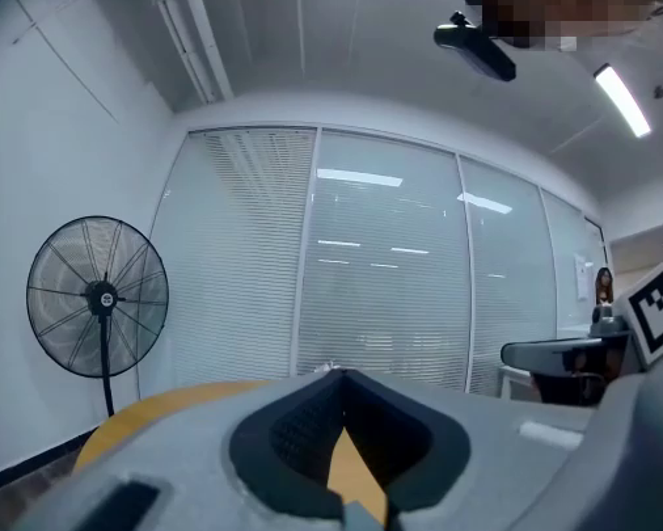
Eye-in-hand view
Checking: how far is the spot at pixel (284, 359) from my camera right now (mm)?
Approximately 988 mm

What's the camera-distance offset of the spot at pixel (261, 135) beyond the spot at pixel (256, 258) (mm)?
Approximately 180 mm

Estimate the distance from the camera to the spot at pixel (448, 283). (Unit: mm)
Approximately 1128 mm

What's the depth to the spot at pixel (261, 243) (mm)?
Approximately 1111 mm

